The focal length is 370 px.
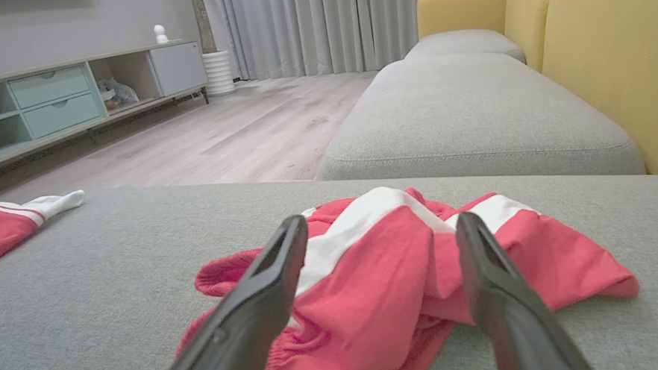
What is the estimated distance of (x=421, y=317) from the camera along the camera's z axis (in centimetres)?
20.7

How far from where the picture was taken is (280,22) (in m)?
3.796

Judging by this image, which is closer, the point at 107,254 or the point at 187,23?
the point at 107,254

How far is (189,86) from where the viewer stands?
2.963 metres

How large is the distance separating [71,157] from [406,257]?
2.589m

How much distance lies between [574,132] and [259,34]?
3801 mm

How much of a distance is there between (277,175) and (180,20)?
8.257ft

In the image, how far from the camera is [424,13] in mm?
2676

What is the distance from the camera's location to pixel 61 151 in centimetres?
243.4

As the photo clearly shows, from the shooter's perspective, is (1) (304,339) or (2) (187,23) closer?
(1) (304,339)

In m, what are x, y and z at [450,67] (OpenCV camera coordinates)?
(0.386, -0.376, 1.145)

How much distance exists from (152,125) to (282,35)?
1739 millimetres

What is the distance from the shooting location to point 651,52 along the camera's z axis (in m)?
0.560

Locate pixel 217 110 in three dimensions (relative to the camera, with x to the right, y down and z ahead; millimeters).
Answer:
(-814, -547, 2863)

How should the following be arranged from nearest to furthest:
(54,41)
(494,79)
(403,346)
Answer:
(403,346) < (494,79) < (54,41)

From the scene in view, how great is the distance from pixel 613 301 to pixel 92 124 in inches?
101.09

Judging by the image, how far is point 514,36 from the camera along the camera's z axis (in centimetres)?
193.0

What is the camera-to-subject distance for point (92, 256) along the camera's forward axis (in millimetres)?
386

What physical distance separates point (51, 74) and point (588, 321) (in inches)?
98.61

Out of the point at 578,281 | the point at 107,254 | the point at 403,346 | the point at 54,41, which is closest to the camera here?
the point at 403,346

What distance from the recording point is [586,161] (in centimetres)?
54.4

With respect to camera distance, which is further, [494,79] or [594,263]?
[494,79]

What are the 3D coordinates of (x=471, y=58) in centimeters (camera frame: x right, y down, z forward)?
(51.7, -46.0, 129.1)
